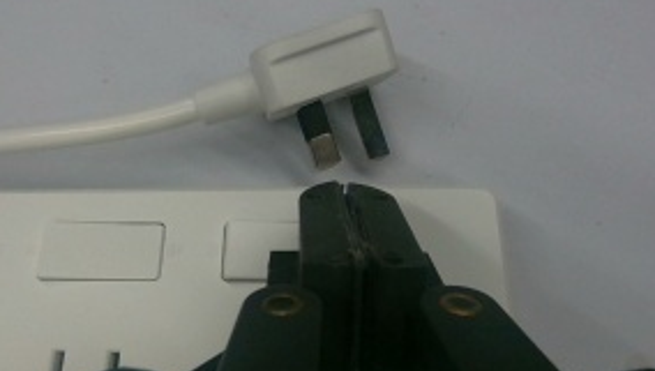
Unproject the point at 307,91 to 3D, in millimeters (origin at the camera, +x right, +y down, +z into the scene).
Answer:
(-5, -23, 121)

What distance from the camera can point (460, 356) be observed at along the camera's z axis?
60 millimetres

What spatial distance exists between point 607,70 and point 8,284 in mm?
174

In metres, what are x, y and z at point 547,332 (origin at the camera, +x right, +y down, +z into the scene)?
(0.056, 0.038, 0.130)

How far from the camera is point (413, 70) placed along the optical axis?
0.157 meters

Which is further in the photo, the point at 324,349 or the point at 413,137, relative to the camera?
the point at 413,137

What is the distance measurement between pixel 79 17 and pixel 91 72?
0.023 meters

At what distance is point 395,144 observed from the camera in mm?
149

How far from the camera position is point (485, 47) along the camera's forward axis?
159mm

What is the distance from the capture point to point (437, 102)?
15.3 centimetres

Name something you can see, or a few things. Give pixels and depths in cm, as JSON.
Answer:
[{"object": "strip", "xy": [42, 300], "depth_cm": 11.0}, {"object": "plug", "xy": [324, 67], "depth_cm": 12.1}]

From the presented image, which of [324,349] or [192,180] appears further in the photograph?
[192,180]

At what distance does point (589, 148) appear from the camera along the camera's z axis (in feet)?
0.482

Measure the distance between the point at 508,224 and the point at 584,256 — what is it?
0.068ft

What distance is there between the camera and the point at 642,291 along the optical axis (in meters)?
0.133

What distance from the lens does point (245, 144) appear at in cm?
15.0

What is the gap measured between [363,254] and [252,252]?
4.1 cm

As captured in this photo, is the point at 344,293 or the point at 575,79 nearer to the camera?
the point at 344,293
